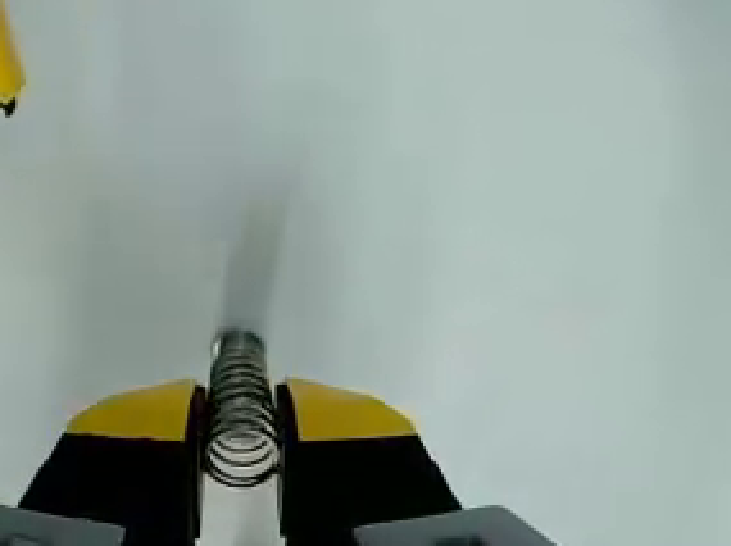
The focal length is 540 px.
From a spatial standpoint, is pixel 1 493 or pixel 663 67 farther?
pixel 663 67

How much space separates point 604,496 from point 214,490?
0.166 m

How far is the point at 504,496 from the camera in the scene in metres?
0.199

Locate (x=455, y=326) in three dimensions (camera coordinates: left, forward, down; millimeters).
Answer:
(-31, 186, 19)

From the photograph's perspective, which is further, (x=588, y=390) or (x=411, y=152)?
(x=588, y=390)

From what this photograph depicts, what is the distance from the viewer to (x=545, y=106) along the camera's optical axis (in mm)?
191

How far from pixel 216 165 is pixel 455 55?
92 mm

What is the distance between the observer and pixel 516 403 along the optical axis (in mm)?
196

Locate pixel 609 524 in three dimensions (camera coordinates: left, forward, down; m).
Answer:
(-0.120, 0.218, 0.122)

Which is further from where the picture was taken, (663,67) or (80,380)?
(663,67)

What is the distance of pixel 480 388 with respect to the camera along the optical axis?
191mm

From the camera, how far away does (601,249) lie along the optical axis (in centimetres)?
20.1

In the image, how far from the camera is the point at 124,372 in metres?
0.160

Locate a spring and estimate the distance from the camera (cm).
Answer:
(242, 429), 11.5 cm

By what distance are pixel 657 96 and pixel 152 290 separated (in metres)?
0.217

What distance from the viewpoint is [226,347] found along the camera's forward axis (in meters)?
0.161

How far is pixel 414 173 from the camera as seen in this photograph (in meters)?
0.178

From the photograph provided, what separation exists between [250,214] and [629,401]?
17.7 centimetres
